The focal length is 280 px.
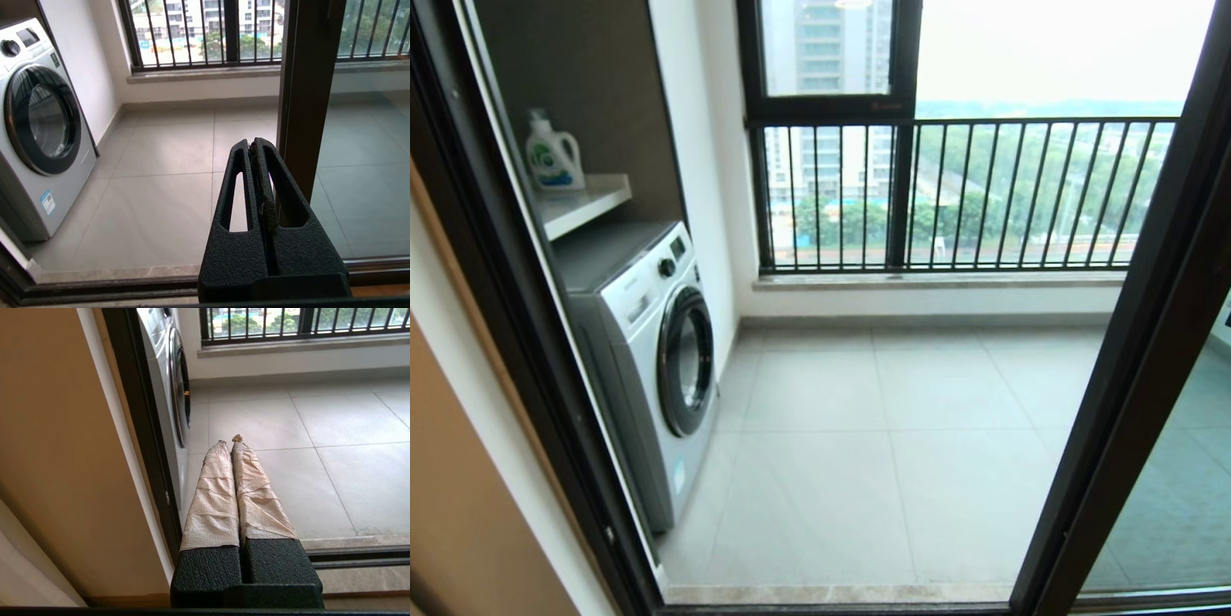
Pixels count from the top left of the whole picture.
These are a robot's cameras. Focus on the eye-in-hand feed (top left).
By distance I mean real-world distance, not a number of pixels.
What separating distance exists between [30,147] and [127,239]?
0.562 metres

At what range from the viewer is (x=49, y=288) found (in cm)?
110.9

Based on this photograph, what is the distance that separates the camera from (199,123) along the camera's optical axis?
2.178m

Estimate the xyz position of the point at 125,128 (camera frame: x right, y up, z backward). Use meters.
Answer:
(-0.603, 0.199, -2.188)

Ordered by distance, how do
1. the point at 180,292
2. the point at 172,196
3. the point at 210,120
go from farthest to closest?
the point at 210,120
the point at 172,196
the point at 180,292

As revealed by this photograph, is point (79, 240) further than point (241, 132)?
No

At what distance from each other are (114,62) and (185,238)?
1517 millimetres

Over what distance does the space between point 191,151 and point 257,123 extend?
1.942ft

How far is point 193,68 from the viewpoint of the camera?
242.7cm

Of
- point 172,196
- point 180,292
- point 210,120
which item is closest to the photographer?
point 180,292

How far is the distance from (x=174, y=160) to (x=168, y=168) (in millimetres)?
96

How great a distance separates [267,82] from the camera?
232.9 cm

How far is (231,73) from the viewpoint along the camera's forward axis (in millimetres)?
2298

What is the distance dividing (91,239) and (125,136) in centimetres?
92.5

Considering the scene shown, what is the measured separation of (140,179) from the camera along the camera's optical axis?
163.4 centimetres

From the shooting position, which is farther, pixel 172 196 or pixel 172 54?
pixel 172 54

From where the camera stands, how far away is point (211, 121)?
86.16 inches

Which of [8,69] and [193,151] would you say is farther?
[193,151]

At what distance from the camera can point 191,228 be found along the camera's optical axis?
135.4cm

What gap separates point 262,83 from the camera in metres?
2.332

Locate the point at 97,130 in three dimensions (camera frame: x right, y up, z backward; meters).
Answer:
(-0.726, 0.161, -1.952)

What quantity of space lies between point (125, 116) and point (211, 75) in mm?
788

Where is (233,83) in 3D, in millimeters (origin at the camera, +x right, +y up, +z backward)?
(247, 599, -2349)
